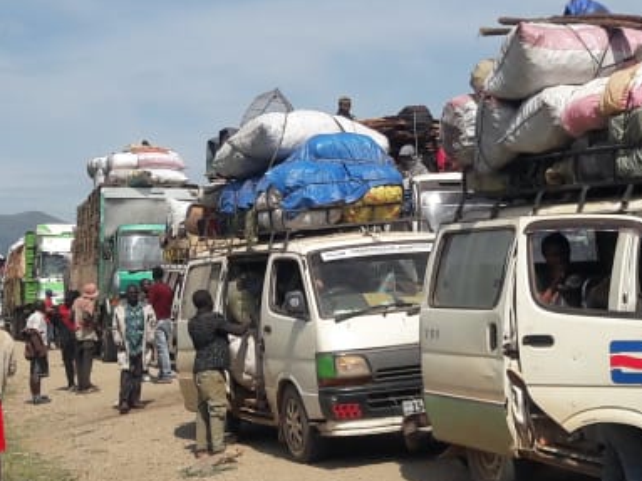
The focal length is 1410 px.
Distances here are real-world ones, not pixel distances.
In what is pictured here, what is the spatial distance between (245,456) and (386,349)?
221cm

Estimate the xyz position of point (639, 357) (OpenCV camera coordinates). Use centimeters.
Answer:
(169, 62, 743)

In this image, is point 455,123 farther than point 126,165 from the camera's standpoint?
No

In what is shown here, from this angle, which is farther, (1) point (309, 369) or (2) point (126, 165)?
(2) point (126, 165)

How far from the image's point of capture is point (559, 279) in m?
8.37

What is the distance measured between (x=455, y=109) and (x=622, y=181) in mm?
3629

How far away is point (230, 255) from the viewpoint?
13.7 metres

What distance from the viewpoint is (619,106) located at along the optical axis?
8157mm

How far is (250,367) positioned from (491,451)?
4.76 meters

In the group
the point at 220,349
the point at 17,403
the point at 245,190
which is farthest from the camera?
the point at 17,403

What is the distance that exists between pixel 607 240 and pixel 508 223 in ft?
2.37

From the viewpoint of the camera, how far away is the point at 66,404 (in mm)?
20363

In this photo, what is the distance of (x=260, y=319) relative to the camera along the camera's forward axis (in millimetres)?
12663

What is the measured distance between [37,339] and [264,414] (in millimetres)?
9016

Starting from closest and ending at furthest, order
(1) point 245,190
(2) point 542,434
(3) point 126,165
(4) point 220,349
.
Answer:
1. (2) point 542,434
2. (4) point 220,349
3. (1) point 245,190
4. (3) point 126,165

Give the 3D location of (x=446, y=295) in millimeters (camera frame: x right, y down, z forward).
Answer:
(843, 370, 9416)

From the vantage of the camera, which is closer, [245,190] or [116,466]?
[116,466]

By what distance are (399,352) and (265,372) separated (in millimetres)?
1741

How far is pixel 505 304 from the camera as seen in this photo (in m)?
8.45

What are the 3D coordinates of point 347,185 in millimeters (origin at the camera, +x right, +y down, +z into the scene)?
(255, -522, 13286)

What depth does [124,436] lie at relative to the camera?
15.5m

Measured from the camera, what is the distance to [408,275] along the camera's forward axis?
1196 cm

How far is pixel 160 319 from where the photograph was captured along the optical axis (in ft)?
66.1
